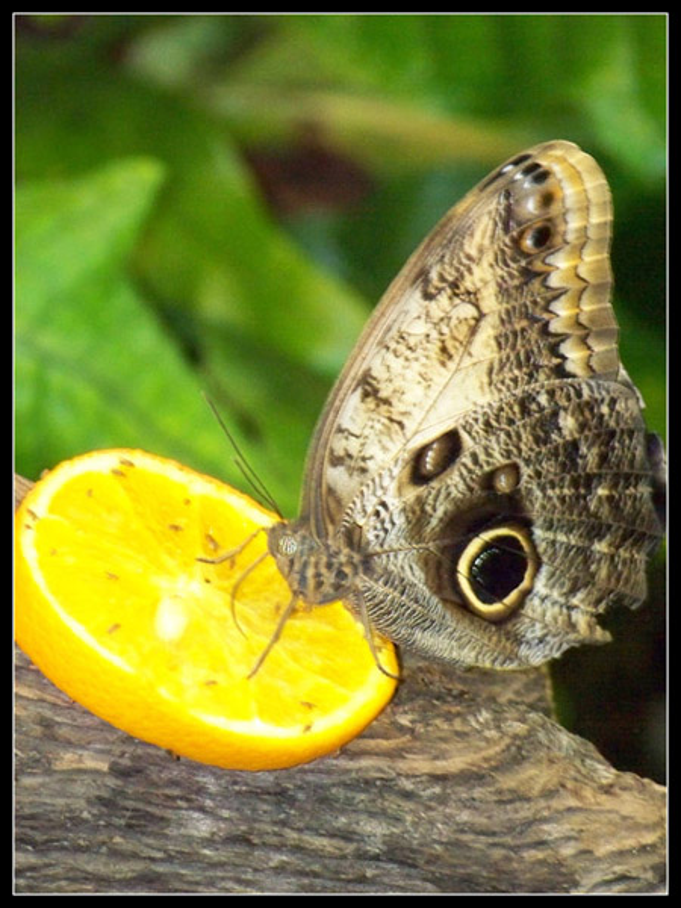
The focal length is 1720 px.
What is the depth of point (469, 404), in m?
0.286
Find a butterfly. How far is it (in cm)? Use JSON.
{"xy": [486, 436], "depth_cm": 28.7}
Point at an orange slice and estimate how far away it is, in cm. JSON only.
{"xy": [182, 616], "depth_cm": 27.6}
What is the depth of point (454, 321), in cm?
28.4
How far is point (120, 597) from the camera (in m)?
0.273
